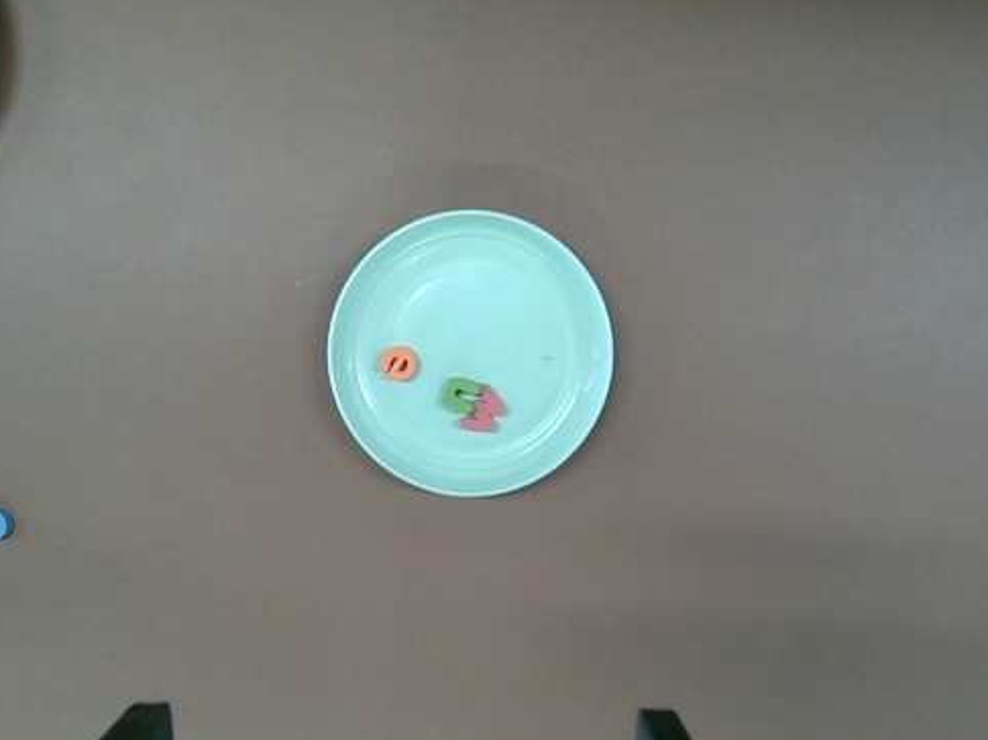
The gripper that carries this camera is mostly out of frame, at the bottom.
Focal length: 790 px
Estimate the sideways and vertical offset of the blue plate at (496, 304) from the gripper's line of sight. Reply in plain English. Needs 3.8 centimeters to the right and 10.9 centimeters up to point at the blue plate at (496, 304).
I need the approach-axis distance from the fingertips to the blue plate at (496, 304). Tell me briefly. Around 41.3 centimeters forward.
